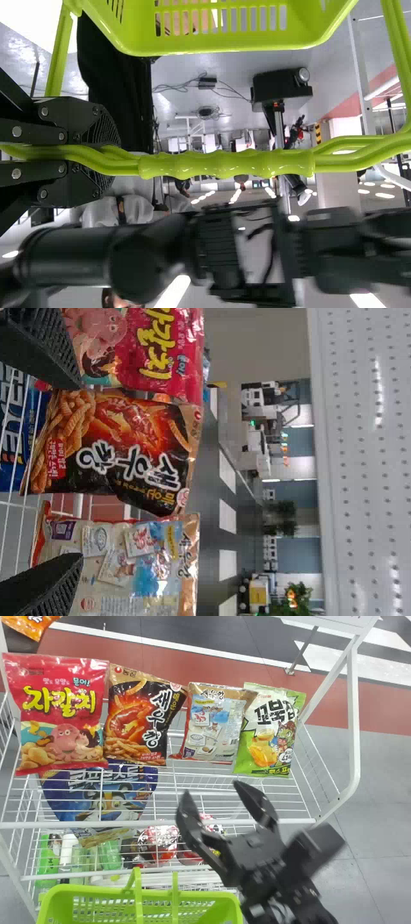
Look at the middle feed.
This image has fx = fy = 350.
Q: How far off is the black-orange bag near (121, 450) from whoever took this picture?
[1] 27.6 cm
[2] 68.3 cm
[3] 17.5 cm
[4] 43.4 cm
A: 4
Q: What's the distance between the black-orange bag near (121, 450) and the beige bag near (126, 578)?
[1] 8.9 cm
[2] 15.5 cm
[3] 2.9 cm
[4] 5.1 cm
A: 2
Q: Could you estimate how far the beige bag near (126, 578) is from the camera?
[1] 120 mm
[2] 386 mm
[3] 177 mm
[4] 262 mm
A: 2
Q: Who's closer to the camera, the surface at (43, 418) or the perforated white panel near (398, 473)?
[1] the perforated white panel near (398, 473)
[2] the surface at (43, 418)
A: 1
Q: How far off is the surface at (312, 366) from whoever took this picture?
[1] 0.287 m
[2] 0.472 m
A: 2
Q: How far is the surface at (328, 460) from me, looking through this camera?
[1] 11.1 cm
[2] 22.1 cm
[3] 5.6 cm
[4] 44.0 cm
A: 4
